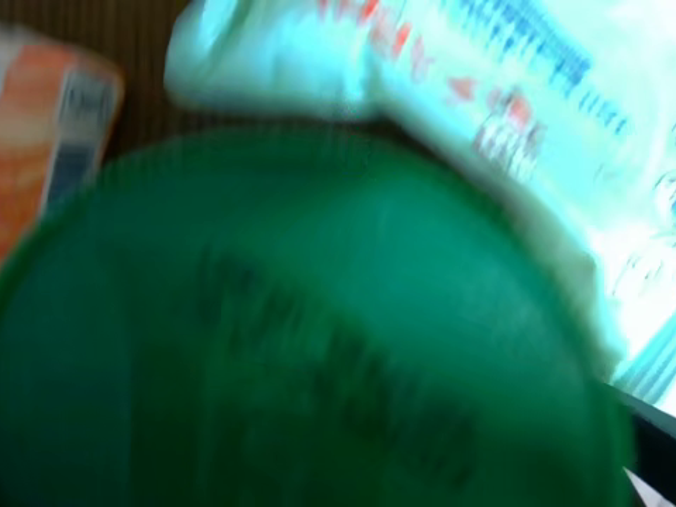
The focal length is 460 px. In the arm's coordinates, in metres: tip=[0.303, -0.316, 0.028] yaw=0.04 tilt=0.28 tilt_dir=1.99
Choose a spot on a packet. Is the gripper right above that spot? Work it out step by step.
Packet: at (641, 190)
Going straight down, the gripper lands at: (321, 350)
Offset right in the image ≈ 0.079 m
Offset up in the image ≈ 0.047 m
Image right, in the arm's axes = (cos(yaw), sin(yaw)) = (cos(0.04), sin(0.04)) = (0.999, 0.040)
Image up, in the arm's axes = (-sin(yaw), cos(yaw)) = (-0.040, 0.999)
Move = offset right × image right + offset up × image up = 0.079 × (0.999, 0.040) + 0.047 × (-0.040, 0.999) = (0.077, 0.050) m
New position = tip + move = (0.303, -0.316) + (0.077, 0.050) = (0.380, -0.266) m
Distance to move = √(0.077² + 0.050²) = 0.092 m
Lined up (within 0.02 m)? 0.092 ≥ 0.02, so no
